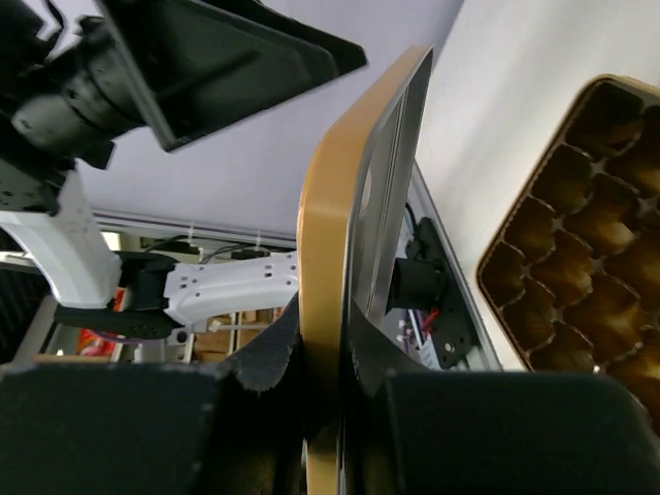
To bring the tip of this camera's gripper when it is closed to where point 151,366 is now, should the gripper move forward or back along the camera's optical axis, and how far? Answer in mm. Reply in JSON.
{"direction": "back", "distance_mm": 115}

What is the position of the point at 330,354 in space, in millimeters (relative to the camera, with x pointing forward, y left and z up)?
(94, 0, -25)

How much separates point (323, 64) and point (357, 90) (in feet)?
1.63

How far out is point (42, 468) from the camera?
0.03m

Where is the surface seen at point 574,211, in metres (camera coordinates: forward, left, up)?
(0.264, -0.161, 0.023)

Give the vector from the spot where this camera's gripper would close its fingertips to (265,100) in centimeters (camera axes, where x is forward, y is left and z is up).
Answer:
(3.8, 2.8, 8.6)

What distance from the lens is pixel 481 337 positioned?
419 mm

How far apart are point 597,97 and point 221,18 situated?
234 millimetres

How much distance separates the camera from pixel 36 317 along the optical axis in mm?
3222

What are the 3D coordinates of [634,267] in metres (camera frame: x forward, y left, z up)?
(0.226, -0.171, -0.012)

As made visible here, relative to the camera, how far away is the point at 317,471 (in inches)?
4.24

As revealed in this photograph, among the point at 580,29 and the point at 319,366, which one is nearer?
the point at 319,366

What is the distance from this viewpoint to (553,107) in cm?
35.9

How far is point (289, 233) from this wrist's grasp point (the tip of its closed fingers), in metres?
0.70

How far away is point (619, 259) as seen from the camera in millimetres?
233

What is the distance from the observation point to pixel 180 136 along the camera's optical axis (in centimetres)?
18.8

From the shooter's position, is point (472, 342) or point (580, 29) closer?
point (580, 29)

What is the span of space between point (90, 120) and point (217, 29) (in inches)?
4.51

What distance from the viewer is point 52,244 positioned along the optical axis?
1.125ft

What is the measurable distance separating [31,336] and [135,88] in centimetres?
382.6

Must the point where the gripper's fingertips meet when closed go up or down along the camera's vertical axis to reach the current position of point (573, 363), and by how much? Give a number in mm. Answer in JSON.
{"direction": "down", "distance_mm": 60}

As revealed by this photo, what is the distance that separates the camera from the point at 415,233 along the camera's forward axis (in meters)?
0.57

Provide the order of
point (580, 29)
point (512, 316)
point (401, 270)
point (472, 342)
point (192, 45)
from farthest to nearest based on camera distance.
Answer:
point (401, 270) → point (472, 342) → point (580, 29) → point (512, 316) → point (192, 45)

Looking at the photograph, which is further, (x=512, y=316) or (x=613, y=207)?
(x=512, y=316)

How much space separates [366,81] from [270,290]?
0.38 metres

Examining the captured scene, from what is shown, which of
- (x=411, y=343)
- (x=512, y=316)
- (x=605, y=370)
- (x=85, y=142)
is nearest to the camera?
(x=605, y=370)

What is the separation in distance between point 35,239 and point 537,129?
456mm
